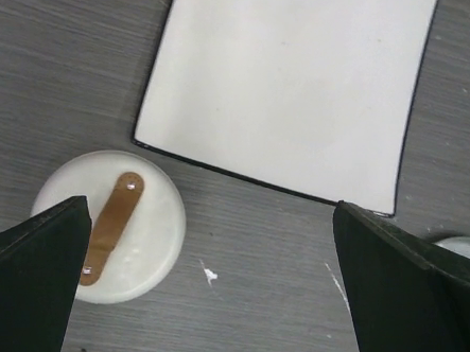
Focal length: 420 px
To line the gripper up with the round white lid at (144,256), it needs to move 4.8 centimeters to the left.
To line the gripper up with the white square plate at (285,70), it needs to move 5.6 centimeters to the right.
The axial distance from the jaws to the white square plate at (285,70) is 18.1 centimeters.
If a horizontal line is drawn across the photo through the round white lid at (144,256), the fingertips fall above it.
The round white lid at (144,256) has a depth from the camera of 28.8 centimeters.
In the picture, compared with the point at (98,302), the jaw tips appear higher.
